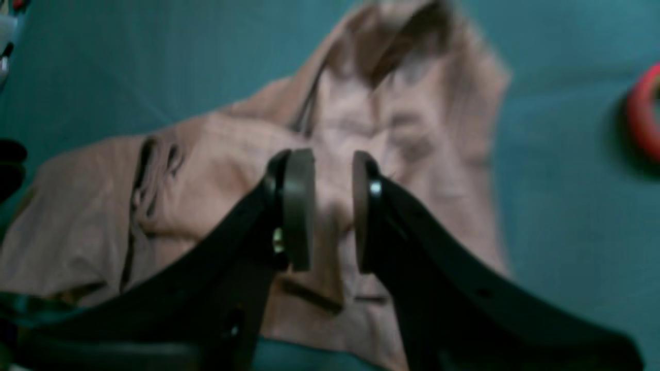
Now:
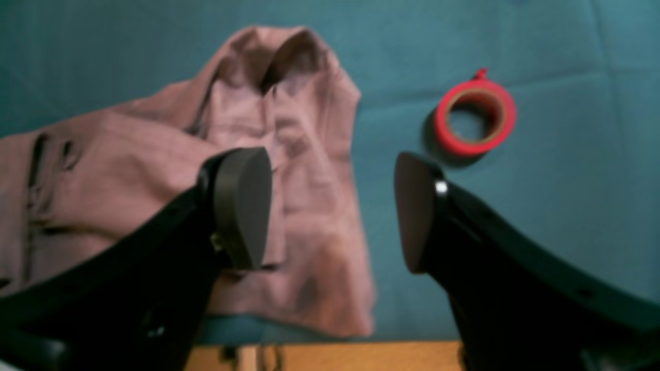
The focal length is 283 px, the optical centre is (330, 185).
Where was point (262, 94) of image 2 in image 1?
[373, 85]
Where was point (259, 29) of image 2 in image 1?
[380, 3]
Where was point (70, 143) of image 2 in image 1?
[175, 147]
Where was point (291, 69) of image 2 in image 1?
[412, 53]
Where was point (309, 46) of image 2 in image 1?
[440, 21]
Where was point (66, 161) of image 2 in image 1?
[171, 165]
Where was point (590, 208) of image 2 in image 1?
out of view
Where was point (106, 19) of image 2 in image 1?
[211, 25]
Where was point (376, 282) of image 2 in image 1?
hidden
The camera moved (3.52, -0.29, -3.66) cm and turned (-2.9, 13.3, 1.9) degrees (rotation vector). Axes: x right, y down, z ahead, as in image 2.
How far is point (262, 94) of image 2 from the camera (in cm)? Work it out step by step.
Same point in image 1: (373, 85)
Lens distortion: small
With the camera's turn undone = (373, 85) rotated by (2.9, -13.3, -1.9) degrees = (303, 69)
Disparity in x = 303 − 262 = 41 px
Pixels from centre = 303 − 330 = -27 px
Depth = (focal length × move right − pixels from centre × move ahead) ÷ disparity = (283 × 3.52 − (-27) × (-3.66)) ÷ 41 = (996.16 − 98.82) ÷ 41 = 897.34 ÷ 41 = 21.9 cm
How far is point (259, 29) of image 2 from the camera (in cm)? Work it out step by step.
Same point in image 1: (380, 3)
Lens distortion: small
With the camera's turn undone = (380, 3) rotated by (2.9, -13.3, -1.9) degrees = (308, -16)
Disparity in x = 308 − 259 = 49 px
Pixels from centre = 308 − 330 = -22 px
Depth = (focal length × move right − pixels from centre × move ahead) ÷ disparity = (283 × 3.52 − (-22) × (-3.66)) ÷ 49 = (996.16 − 80.52) ÷ 49 = 915.64 ÷ 49 = 18.7 cm
